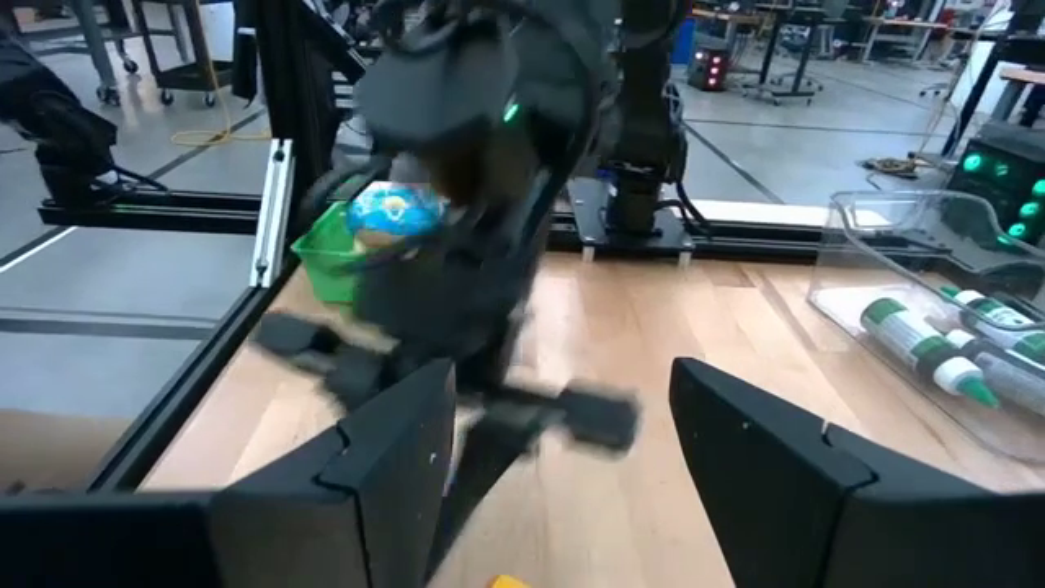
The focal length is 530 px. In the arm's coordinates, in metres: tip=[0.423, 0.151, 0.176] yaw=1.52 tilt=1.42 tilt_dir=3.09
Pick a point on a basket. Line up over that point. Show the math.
Basket: pixel (324, 247)
Where the gripper would land: below the image
Error right in the image ≈ -0.177 m
Error up in the image ≈ 0.334 m
Image right, in the arm's axes = (cos(yaw), sin(yaw)) = (cos(1.52), sin(1.52)) = (0.051, 0.999)
Image up, in the arm's axes = (-sin(yaw), cos(yaw)) = (-0.999, 0.051)
Move = error right × image right + error up × image up = -0.177 × (0.051, 0.999) + 0.334 × (-0.999, 0.051) = (-0.343, -0.160) m
Goal = tip + move = (0.423, 0.151) + (-0.343, -0.160) = (0.080, -0.009) m
Distance to move = √((-0.343)² + (-0.160)²) = 0.378 m
Lined up to begin with (within 0.02 m)? 0.378 ≥ 0.02, so no
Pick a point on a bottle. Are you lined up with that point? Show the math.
Bottle: pixel (893, 325)
Where the gripper would land: below the image
Error right in the image ≈ 0.298 m
Error up in the image ≈ 0.272 m
Image right, in the arm's axes = (cos(yaw), sin(yaw)) = (cos(1.52), sin(1.52)) = (0.051, 0.999)
Image up, in the arm's axes = (-sin(yaw), cos(yaw)) = (-0.999, 0.051)
Move = error right × image right + error up × image up = 0.298 × (0.051, 0.999) + 0.272 × (-0.999, 0.051) = (-0.257, 0.312) m
Goal = tip + move = (0.423, 0.151) + (-0.257, 0.312) = (0.166, 0.463) m
Distance to move = √((-0.257)² + 0.312²) = 0.404 m
Lined up (within 0.02 m)? 0.404 ≥ 0.02, so no
